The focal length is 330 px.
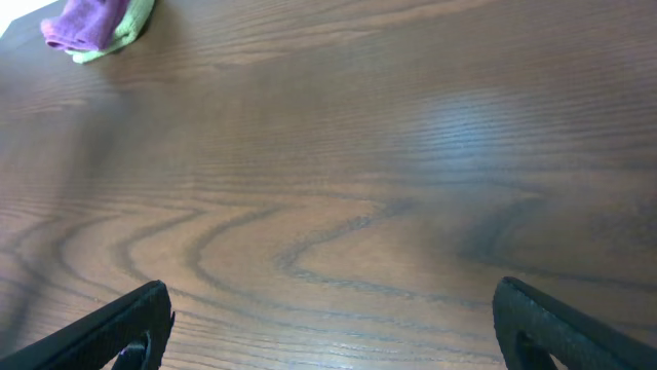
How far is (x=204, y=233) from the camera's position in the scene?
301mm

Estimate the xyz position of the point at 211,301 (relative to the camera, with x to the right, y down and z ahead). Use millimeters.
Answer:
(-92, 96, 270)

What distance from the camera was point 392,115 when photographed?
27.5 cm

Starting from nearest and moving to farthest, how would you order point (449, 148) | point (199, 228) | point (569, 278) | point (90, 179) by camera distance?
point (569, 278) < point (449, 148) < point (199, 228) < point (90, 179)

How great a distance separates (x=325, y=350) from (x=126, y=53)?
1.694 feet

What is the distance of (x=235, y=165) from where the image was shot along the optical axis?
320 millimetres

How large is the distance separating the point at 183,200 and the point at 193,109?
11.6 cm

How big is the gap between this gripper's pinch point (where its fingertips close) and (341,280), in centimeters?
14.6

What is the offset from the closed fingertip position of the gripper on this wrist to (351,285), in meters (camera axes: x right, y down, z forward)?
(0.018, 0.036, 0.138)

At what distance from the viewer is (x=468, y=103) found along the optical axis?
25.3cm

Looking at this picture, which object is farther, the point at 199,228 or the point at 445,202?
the point at 199,228

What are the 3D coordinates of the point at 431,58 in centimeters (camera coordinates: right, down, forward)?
(9.1, -10.7, 28.3)

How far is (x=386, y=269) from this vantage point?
227 mm

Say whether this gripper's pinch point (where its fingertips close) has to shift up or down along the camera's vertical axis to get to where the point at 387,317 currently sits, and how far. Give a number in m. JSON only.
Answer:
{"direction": "down", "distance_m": 0.052}

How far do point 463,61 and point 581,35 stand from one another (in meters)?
0.080

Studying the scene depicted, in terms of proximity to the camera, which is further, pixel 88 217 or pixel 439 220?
pixel 88 217

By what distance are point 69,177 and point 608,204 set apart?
550 mm

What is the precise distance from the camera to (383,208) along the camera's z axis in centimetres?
24.6

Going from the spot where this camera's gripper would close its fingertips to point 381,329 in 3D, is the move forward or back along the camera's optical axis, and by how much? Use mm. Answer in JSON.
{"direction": "forward", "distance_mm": 119}

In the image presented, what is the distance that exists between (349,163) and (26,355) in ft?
0.756

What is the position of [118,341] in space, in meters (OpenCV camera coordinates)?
(-0.046, 0.035, 0.073)

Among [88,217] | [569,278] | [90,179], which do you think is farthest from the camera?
[90,179]

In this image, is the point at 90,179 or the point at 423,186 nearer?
the point at 423,186

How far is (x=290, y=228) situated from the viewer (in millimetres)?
269

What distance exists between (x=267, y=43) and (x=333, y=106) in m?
0.137

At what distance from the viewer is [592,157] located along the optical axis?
0.676 feet

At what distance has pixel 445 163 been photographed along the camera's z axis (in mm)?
241
